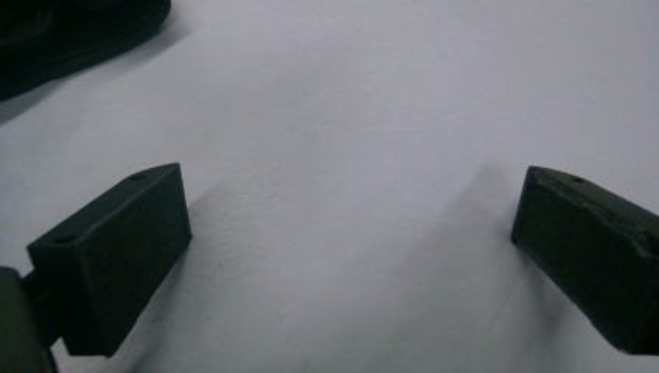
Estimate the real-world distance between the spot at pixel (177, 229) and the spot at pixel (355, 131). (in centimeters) about 6.2 cm
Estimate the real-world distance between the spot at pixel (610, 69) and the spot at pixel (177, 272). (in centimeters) about 16.8 cm
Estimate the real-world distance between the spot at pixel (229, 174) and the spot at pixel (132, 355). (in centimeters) about 5.4 cm
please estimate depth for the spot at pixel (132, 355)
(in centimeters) about 8.4 cm
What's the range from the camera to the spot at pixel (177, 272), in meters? about 0.093 m
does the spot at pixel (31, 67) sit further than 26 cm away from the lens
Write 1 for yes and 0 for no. 0
